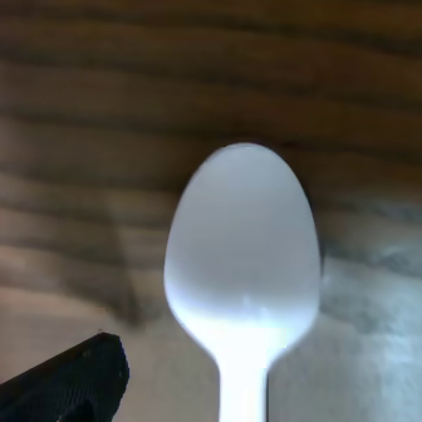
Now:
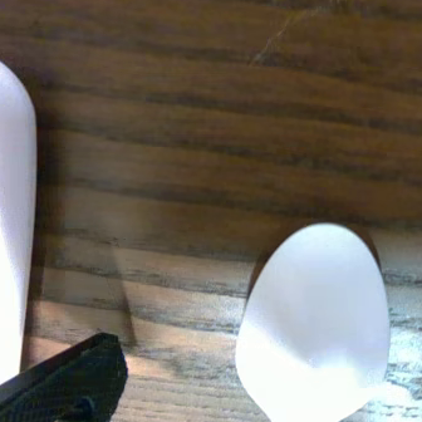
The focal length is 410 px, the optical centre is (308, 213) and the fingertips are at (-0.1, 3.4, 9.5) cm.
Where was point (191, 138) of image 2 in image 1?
[96, 57]
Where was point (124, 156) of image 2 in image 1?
[31, 79]
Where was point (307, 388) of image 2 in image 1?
[243, 320]
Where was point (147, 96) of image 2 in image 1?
[40, 11]
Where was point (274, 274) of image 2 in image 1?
[192, 205]
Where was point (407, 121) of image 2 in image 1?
[318, 26]
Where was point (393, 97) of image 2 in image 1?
out of view
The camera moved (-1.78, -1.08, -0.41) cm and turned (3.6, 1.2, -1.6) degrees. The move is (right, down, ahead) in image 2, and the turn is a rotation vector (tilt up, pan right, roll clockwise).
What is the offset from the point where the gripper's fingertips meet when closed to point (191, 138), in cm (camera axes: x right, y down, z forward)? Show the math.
In image 1: (96, 57)
Lens distortion: small
Corrected for the turn = (96, 57) rotated by (-3.6, -1.2, 1.6) degrees = (94, 78)
Disparity in x = 94 - 191 = -97 px
Pixels from centre = 94 - 308 = -214 px
Depth = (focal length * move right - pixels from centre * move ahead) / disparity = (410 * (-1.78) - (-214) * (-0.41)) / (-97) = (-729.8 - 87.74) / (-97) = -817.54 / (-97) = 8.4 cm
Right of the camera = (x - centre x) * depth / focal length = (191 - 308) * 8.4 / 410 = -2.4 cm
Down from the camera = (y - centre y) * depth / focal length = (138 - 213) * 8.4 / 410 = -1.5 cm
Offset = (right, down, depth) - fingertips = (-2.4, -1.5, 8.4) - (-0.1, 3.4, 9.5) = (-2.3, -4.9, -1.1) cm
Would the fingertips close on that exact spot? no
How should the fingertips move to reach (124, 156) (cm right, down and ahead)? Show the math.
In image 1: (31, 79)
Lens distortion: small
Corrected for the turn = (31, 79) rotated by (-3.6, -1.2, 1.6) degrees = (27, 98)
Disparity in x = 27 - 124 = -97 px
Pixels from centre = 27 - 308 = -281 px
Depth = (focal length * move right - pixels from centre * move ahead) / disparity = (410 * (-1.78) - (-281) * (-0.41)) / (-97) = (-729.8 - 115.21) / (-97) = -845.01 / (-97) = 8.7 cm
Right of the camera = (x - centre x) * depth / focal length = (124 - 308) * 8.7 / 410 = -3.9 cm
Down from the camera = (y - centre y) * depth / focal length = (156 - 213) * 8.7 / 410 = -1.2 cm
Offset = (right, down, depth) - fingertips = (-3.9, -1.2, 8.7) - (-0.1, 3.4, 9.5) = (-3.8, -4.6, -0.8) cm
Would the fingertips close on that exact spot? no
